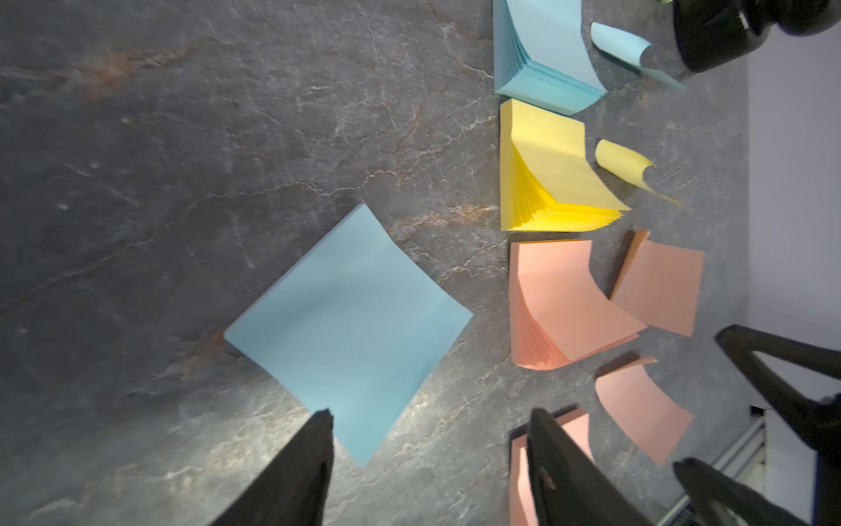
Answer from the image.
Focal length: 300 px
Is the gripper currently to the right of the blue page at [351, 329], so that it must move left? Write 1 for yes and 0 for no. 1
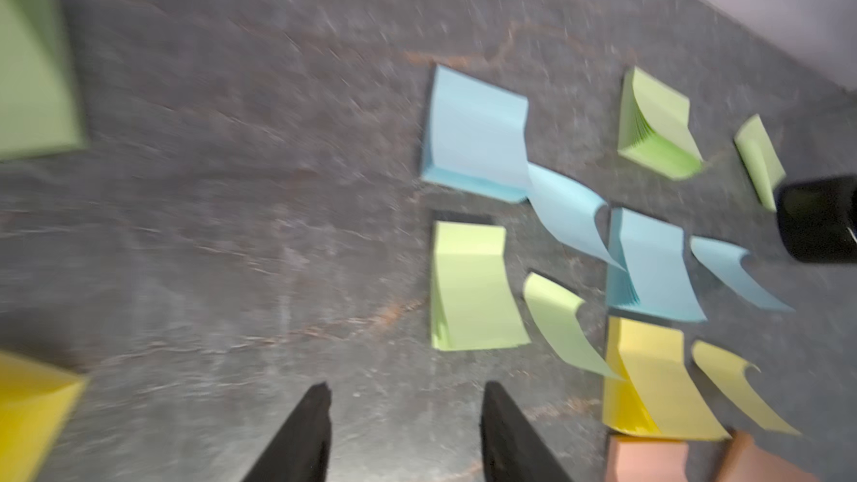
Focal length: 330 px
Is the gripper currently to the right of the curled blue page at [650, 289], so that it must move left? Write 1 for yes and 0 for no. 0
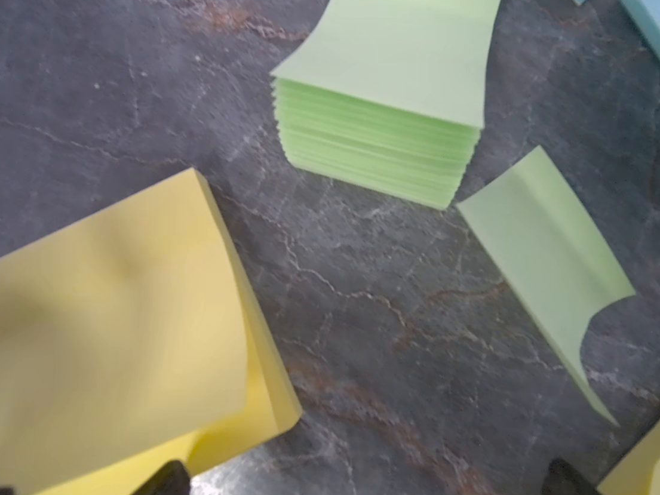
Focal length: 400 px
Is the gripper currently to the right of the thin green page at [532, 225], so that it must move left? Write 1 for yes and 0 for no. 0
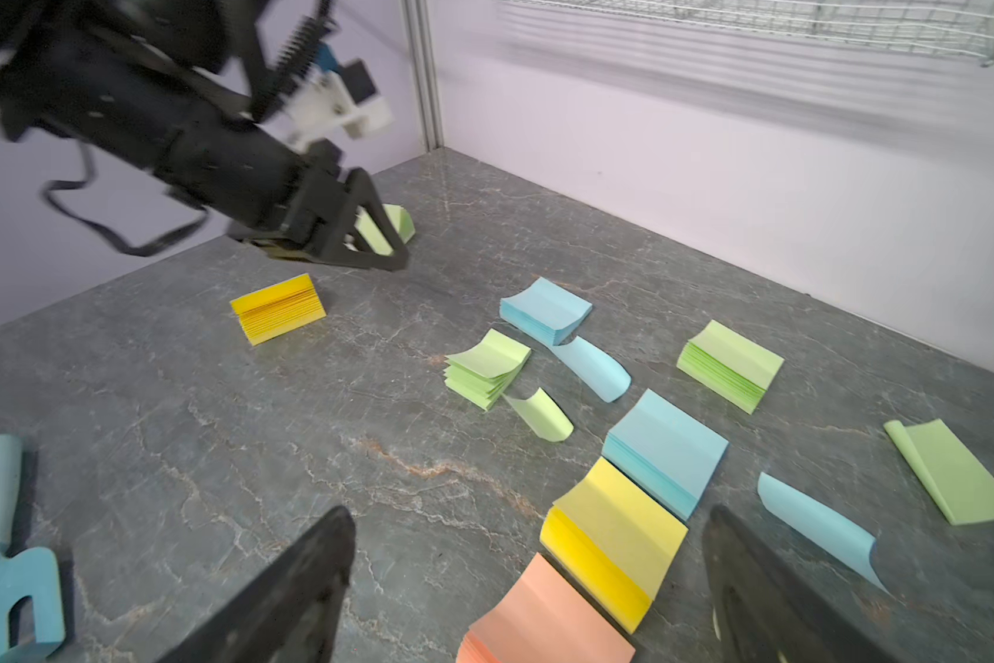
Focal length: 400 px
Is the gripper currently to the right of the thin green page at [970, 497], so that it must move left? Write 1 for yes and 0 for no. 0
